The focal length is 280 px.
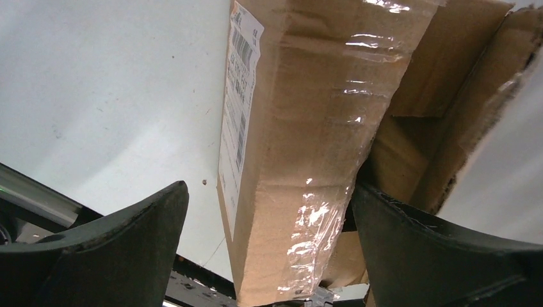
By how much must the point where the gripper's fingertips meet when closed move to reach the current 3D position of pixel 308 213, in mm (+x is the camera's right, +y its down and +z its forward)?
(19, 11, -19)

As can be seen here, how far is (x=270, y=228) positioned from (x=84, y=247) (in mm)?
77

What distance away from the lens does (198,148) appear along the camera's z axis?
0.239 meters

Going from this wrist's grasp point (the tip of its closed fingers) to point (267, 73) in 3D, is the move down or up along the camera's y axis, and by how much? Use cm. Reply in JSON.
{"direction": "up", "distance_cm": 4.6}

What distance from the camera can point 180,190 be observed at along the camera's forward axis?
5.38 inches

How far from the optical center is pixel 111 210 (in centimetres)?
25.0

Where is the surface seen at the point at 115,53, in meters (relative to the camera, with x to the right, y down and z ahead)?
(-0.108, -0.069, 0.187)

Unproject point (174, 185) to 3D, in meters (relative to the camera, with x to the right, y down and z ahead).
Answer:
(-0.048, 0.015, 0.135)

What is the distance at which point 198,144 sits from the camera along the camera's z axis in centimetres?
23.7

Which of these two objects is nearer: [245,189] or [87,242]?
[87,242]

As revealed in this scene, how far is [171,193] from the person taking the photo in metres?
0.124

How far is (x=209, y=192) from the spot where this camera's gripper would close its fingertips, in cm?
13.3

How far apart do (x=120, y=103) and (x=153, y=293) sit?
151 millimetres

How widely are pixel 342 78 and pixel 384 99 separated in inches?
0.85

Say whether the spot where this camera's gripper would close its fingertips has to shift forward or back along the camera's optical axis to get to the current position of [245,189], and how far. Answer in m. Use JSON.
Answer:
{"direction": "back", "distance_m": 0.019}

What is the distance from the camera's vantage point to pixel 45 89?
188 mm

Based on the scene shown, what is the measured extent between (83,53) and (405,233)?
0.215 m

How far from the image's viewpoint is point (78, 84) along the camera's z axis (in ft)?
0.626

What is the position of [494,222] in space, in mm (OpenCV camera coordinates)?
(343, 106, 423)

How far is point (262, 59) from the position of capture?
102mm

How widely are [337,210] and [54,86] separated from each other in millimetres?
204

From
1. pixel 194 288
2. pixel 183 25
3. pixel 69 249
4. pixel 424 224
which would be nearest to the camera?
pixel 69 249

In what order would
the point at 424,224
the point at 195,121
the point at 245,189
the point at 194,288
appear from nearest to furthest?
the point at 424,224, the point at 245,189, the point at 195,121, the point at 194,288

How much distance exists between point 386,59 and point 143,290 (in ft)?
0.395

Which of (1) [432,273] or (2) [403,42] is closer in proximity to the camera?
(1) [432,273]

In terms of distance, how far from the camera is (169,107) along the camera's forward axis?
0.214 meters

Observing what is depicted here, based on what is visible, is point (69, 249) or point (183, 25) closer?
point (69, 249)
